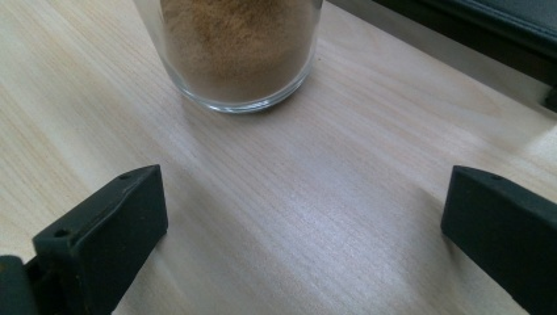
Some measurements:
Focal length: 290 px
Find the depth of the spot at [58, 193]. Answer: Depth: 14.0 cm.
Find the depth of the spot at [118, 85]. Answer: Depth: 17.0 cm.
Find the depth of the spot at [308, 211]. Answer: Depth: 13.6 cm.
Find the depth of the spot at [352, 160]. Answer: Depth: 14.8 cm.
